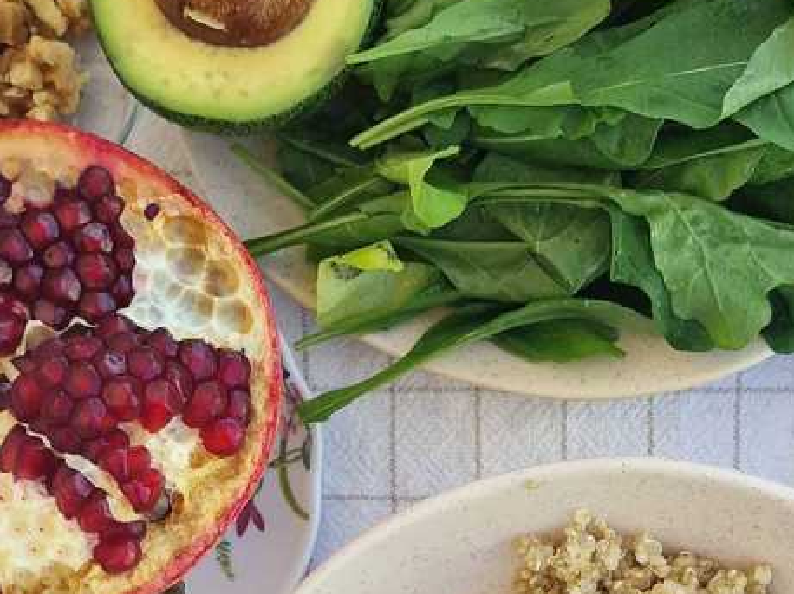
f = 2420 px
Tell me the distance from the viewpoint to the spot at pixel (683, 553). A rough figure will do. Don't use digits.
five hundred ninety-one millimetres
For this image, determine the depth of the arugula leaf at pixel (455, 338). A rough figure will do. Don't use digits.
six hundred ten millimetres
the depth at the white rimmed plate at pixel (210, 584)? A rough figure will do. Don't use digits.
six hundred twenty-nine millimetres
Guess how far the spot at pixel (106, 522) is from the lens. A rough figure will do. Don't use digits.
five hundred sixty-two millimetres
